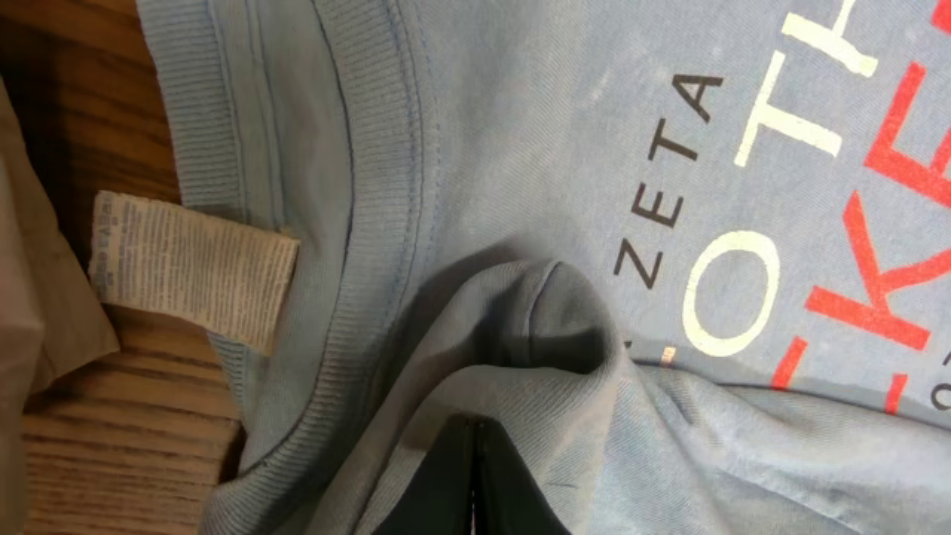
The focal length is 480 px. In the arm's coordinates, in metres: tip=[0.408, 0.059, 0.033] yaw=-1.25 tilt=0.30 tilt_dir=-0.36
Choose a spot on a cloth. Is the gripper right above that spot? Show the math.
Cloth: at (688, 146)
Where the gripper would land: (464, 413)
Gap right in the image ≈ 0.068 m
Gap up in the image ≈ 0.059 m
Image right, in the arm's axes = (cos(yaw), sin(yaw)) = (cos(-1.25), sin(-1.25)) = (0.315, -0.949)
Image up, in the arm's axes = (-sin(yaw), cos(yaw)) = (0.949, 0.315)
Move = gap right × image right + gap up × image up = 0.068 × (0.315, -0.949) + 0.059 × (0.949, 0.315) = (0.077, -0.046) m
Target = tip + move = (0.408, 0.059) + (0.077, -0.046) = (0.485, 0.013) m
Length of the move = √(0.077² + (-0.046)²) = 0.090 m
Lined up (within 0.02 m)? 0.090 ≥ 0.02, so no
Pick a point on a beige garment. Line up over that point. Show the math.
Beige garment: at (57, 333)
Where the gripper would land: (464, 413)
Gap right in the image ≈ -0.085 m
Gap up in the image ≈ 0.017 m
Image right, in the arm's axes = (cos(yaw), sin(yaw)) = (cos(-1.25), sin(-1.25)) = (0.315, -0.949)
Image up, in the arm's axes = (-sin(yaw), cos(yaw)) = (0.949, 0.315)
Move = gap right × image right + gap up × image up = -0.085 × (0.315, -0.949) + 0.017 × (0.949, 0.315) = (-0.011, 0.086) m
Target = tip + move = (0.408, 0.059) + (-0.011, 0.086) = (0.397, 0.145) m
Length of the move = √((-0.011)² + 0.086²) = 0.087 m
Lined up already (within 0.02 m)? 0.087 ≥ 0.02, so no
